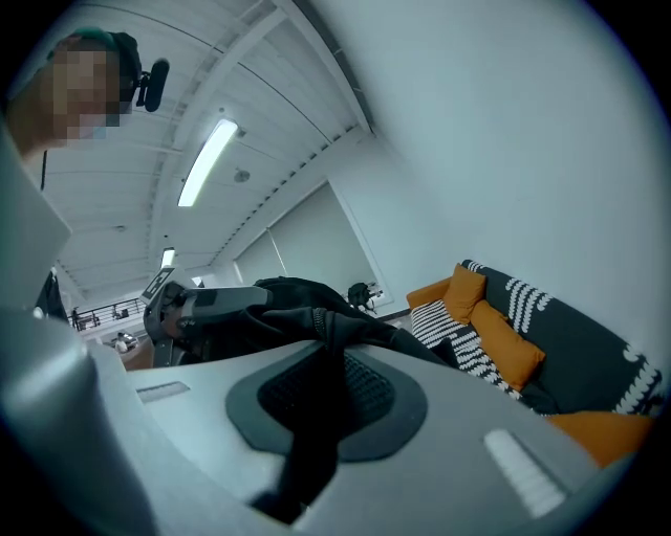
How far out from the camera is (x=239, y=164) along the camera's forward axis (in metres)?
1.80

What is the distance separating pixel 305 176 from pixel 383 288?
7.691 feet

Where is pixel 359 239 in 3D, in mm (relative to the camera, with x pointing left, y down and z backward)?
(-405, -410, -2432)

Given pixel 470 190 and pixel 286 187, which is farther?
pixel 286 187

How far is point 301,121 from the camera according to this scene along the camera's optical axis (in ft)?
5.22

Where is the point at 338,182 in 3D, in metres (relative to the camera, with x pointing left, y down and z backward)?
(-0.082, -1.349, -2.409)

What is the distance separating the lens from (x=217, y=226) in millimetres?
2914

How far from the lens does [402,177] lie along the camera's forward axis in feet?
6.45

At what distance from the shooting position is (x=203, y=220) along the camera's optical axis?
246.3cm

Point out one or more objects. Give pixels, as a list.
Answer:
- backpack (289,295)

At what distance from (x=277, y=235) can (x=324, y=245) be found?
1.20m

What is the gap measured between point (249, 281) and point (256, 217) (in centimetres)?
181.0

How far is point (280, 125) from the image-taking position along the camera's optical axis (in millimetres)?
1508

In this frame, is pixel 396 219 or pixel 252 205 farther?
pixel 252 205

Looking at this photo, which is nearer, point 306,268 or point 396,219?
point 396,219

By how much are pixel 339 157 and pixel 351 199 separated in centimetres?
75.4

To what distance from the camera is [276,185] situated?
2722 millimetres

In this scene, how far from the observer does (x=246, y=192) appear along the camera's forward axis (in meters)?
2.47
